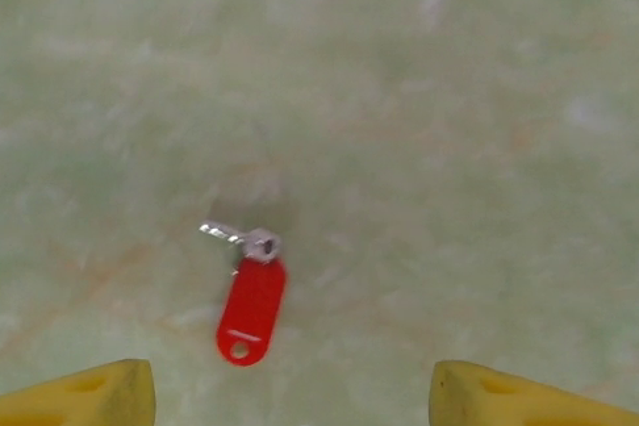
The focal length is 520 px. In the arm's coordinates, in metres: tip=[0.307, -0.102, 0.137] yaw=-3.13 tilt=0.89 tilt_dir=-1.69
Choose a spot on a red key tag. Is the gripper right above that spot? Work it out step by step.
Red key tag: pixel (251, 309)
Where the gripper would land: (242, 374)
Offset right in the image ≈ 0.002 m
Offset up in the image ≈ 0.024 m
Image right, in the arm's axes = (cos(yaw), sin(yaw)) = (cos(-3.13), sin(-3.13)) = (-1.000, -0.012)
Image up, in the arm's axes = (-sin(yaw), cos(yaw)) = (0.012, -1.000)
Move = offset right × image right + offset up × image up = 0.002 × (-1.000, -0.012) + 0.024 × (0.012, -1.000) = (-0.002, -0.024) m
New position = tip + move = (0.307, -0.102) + (-0.002, -0.024) = (0.305, -0.126) m
Length of the move = √((-0.002)² + (-0.024)²) = 0.024 m
Lined up (within 0.02 m)? 0.024 ≥ 0.02, so no
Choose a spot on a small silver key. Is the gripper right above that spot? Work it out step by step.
Small silver key: pixel (238, 234)
Where the gripper would land: (242, 374)
Offset right in the image ≈ -0.004 m
Offset up in the image ≈ 0.058 m
Image right, in the arm's axes = (cos(yaw), sin(yaw)) = (cos(-3.13), sin(-3.13)) = (-1.000, -0.012)
Image up, in the arm's axes = (-sin(yaw), cos(yaw)) = (0.012, -1.000)
Move = offset right × image right + offset up × image up = -0.004 × (-1.000, -0.012) + 0.058 × (0.012, -1.000) = (0.005, -0.058) m
New position = tip + move = (0.307, -0.102) + (0.005, -0.058) = (0.312, -0.160) m
Length of the move = √(0.005² + (-0.058)²) = 0.058 m
Lined up (within 0.02 m)? 0.058 ≥ 0.02, so no
